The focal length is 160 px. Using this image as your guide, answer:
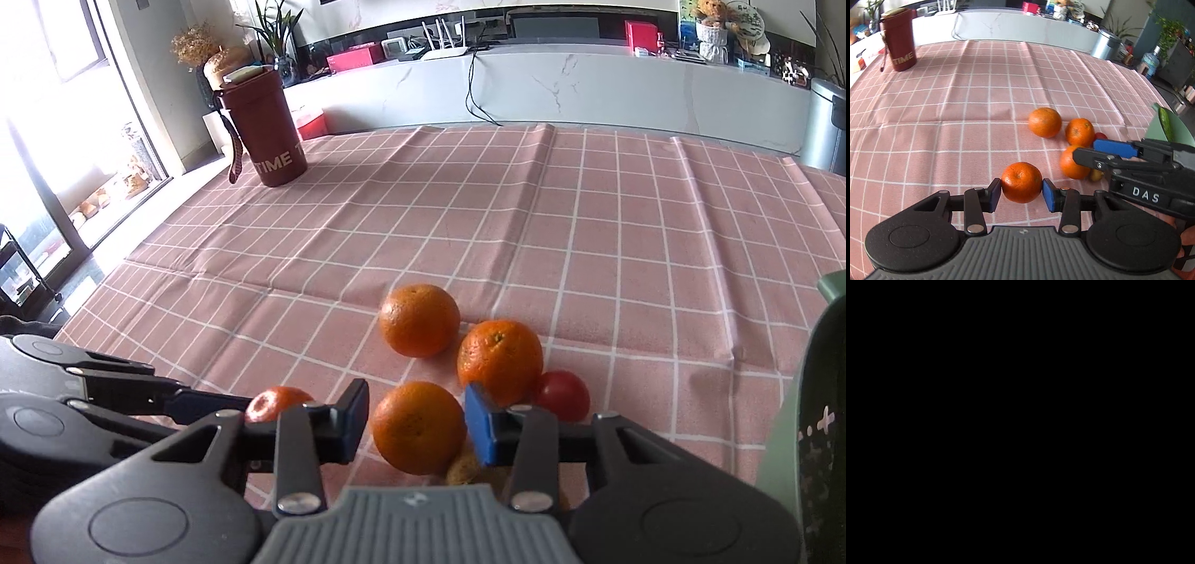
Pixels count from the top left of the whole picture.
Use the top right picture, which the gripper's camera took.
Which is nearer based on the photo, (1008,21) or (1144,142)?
(1144,142)

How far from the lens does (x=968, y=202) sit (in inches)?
3.30

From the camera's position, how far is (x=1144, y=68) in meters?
1.534

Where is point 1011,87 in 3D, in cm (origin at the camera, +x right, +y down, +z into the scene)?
(-2.3, -11.0, 29.7)

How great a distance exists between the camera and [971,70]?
1.028ft

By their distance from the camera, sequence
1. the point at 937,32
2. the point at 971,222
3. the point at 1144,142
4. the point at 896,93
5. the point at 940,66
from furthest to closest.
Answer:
the point at 937,32
the point at 940,66
the point at 896,93
the point at 1144,142
the point at 971,222

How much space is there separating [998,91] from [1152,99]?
550 millimetres

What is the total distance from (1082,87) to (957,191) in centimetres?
34.0

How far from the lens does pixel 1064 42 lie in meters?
1.488

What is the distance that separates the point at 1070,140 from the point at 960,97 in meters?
0.196

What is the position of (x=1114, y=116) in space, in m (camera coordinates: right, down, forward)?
(0.199, -0.059, 0.307)

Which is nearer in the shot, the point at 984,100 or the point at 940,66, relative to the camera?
the point at 984,100

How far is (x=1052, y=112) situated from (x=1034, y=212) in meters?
0.136

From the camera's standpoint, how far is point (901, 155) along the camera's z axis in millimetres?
182

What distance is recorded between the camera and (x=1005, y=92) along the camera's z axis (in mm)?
285

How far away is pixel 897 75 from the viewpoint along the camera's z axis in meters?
0.276

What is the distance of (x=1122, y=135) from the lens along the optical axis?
0.905 ft
